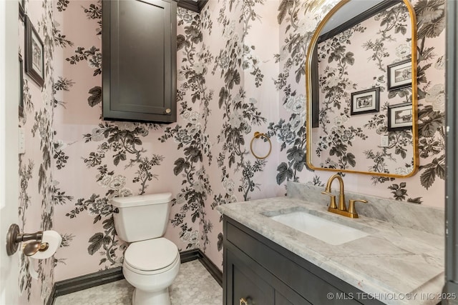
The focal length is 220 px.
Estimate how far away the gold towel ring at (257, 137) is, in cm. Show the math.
Edges: (258, 131), (258, 159)
True size ≈ 18.6 cm
Size in the image = 159 − 131 = 28 px
Depth = focal length × true size ÷ size in the image = 220 × 18.6 ÷ 28 = 146.1 cm
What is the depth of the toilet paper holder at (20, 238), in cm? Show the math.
Edges: (6, 237), (42, 237)
True size ≈ 8.3 cm
Size in the image = 42 − 6 = 36 px
Depth = focal length × true size ÷ size in the image = 220 × 8.3 ÷ 36 = 50.7 cm
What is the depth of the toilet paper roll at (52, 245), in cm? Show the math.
Edges: (55, 230), (39, 259)
True size ≈ 10.6 cm
Size in the image = √((55 − 39)² + (259 − 230)²) = 33 px
Depth = focal length × true size ÷ size in the image = 220 × 10.6 ÷ 33 = 70.7 cm
